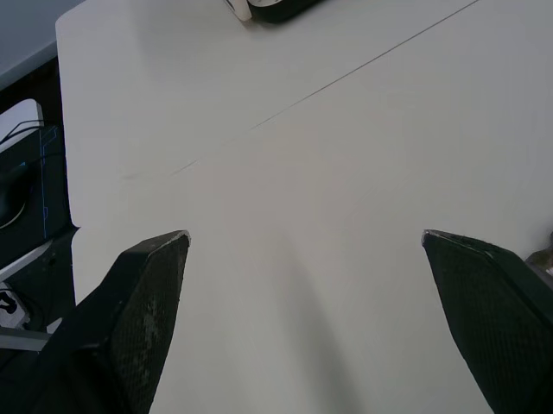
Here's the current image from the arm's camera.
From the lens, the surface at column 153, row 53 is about 39.3 centimetres away.
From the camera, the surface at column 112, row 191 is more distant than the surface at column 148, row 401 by 24.5 centimetres.
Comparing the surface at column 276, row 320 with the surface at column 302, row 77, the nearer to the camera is the surface at column 276, row 320.
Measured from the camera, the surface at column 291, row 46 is 31.5 centimetres away.
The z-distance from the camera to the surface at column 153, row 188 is 29.6 centimetres.
